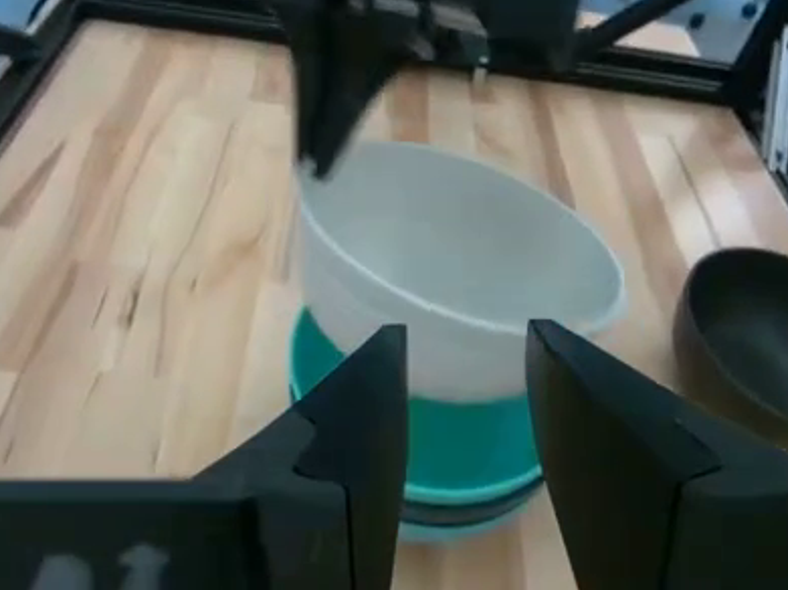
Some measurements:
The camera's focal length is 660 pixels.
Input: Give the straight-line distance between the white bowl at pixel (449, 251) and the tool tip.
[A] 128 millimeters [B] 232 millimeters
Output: B
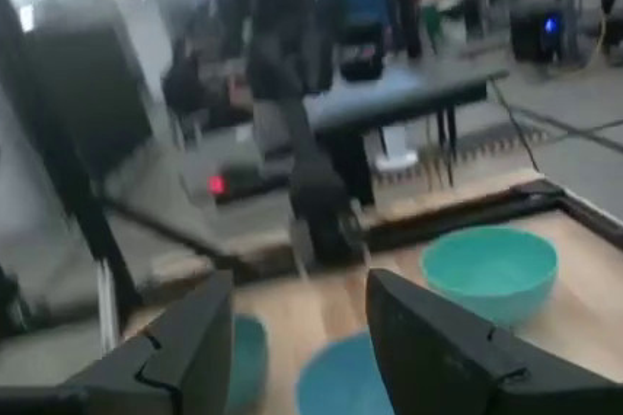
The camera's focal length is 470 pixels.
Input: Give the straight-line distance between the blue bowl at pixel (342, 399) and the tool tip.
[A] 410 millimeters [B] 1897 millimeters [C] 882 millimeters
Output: A
